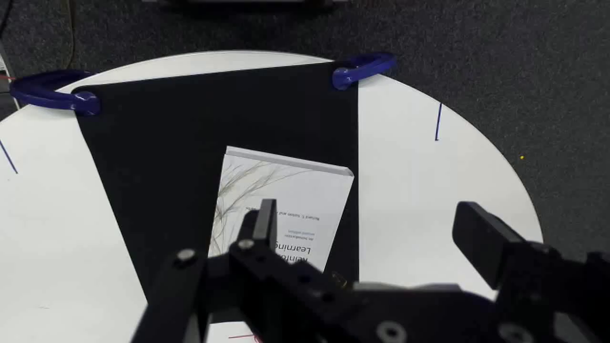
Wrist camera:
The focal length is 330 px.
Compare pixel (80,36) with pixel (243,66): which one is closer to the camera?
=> pixel (243,66)
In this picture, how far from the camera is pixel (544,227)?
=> 61.0 inches
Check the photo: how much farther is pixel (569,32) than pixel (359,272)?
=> 24.1 inches
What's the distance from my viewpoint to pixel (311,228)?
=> 19.2 inches
